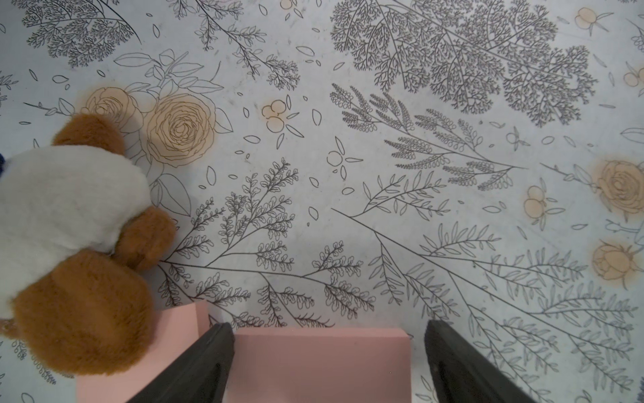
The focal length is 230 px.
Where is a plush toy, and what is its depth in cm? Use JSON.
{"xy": [79, 213], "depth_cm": 8.5}
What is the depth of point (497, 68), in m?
0.129
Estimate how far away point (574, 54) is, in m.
0.131
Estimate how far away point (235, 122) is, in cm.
12.2
